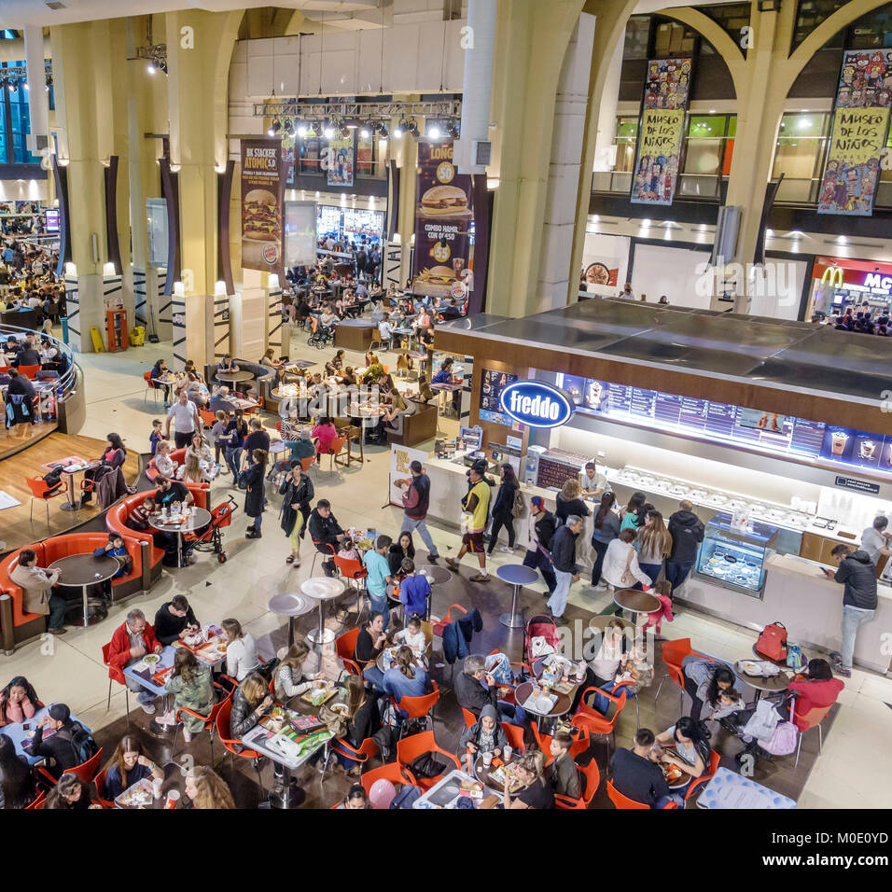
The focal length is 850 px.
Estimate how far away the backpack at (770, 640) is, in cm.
758.2
